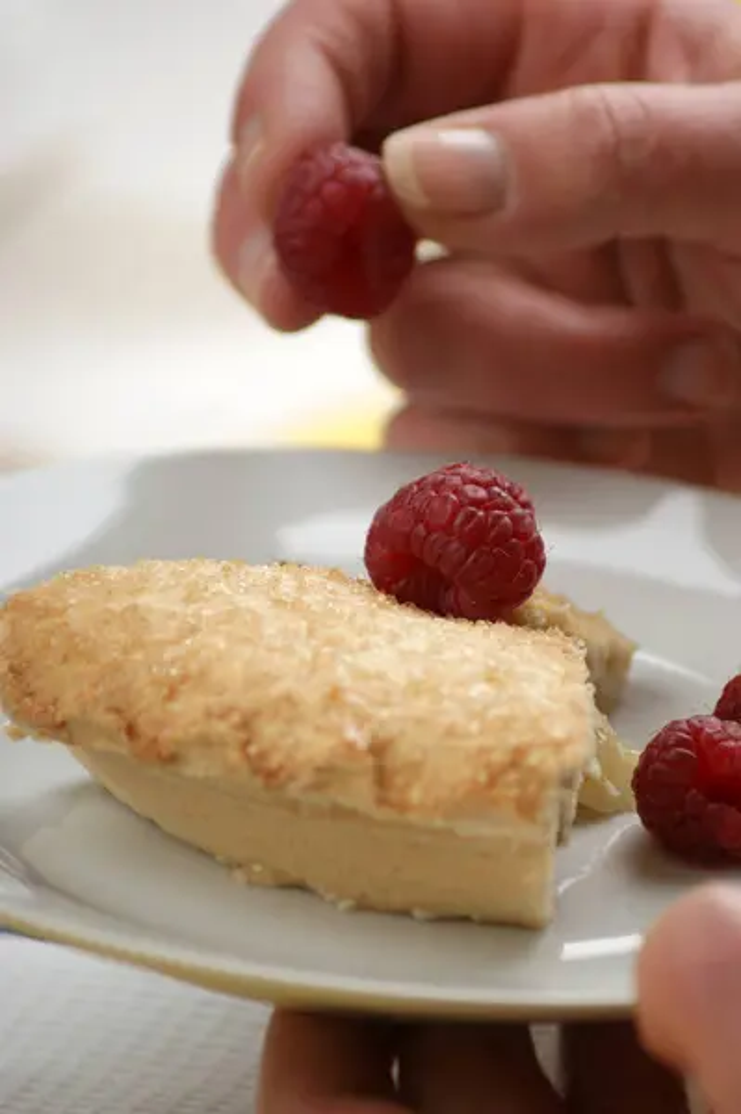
the raspberry on plate at (457, 544) range from camera: 26.3 centimeters.
lens-to-surface at (49, 782) distance: 26.2 centimeters.
dist the raspberry on plate at (457, 544) to the surface at (437, 686): 2.7 centimeters.
distance between the surface at (450, 886) and the surface at (49, 782): 5.3 centimeters.
distance camera to the surface at (450, 886): 23.7 centimeters.
camera range to the surface at (51, 693): 25.1 centimeters.
the surface at (437, 686) camera depth: 24.2 centimeters.
